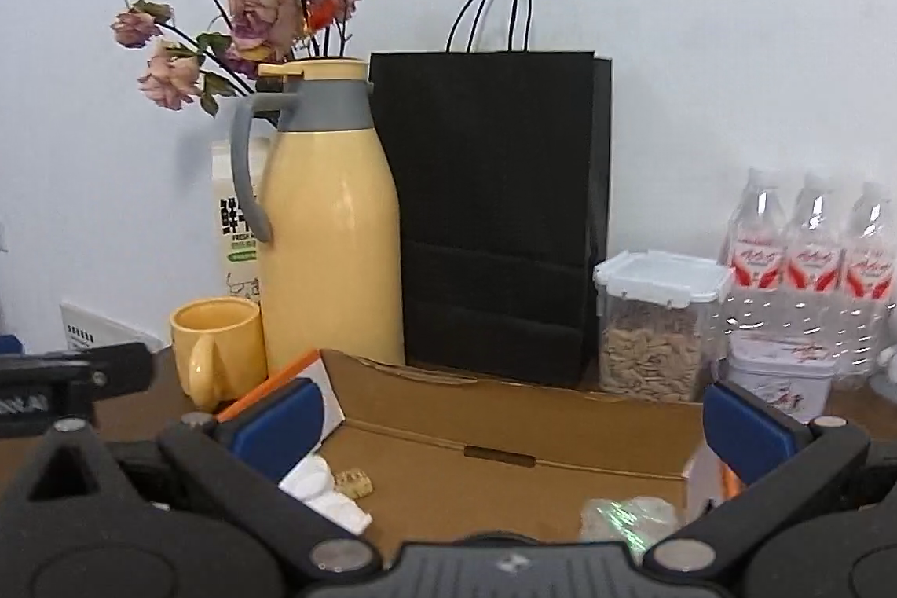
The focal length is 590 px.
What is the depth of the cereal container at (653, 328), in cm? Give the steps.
Real size: about 11.8 cm
Edge pixels: (598, 318), (720, 333)
Apparent size = sqrt((720 - 598)^2 + (333 - 318)^2) = 123 px
Distance from the camera = focal length * real size / apparent size = 590 * 11.8 / 123 = 56.6 cm
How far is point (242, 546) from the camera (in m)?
0.053
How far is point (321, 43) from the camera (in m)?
0.558
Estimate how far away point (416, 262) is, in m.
0.621
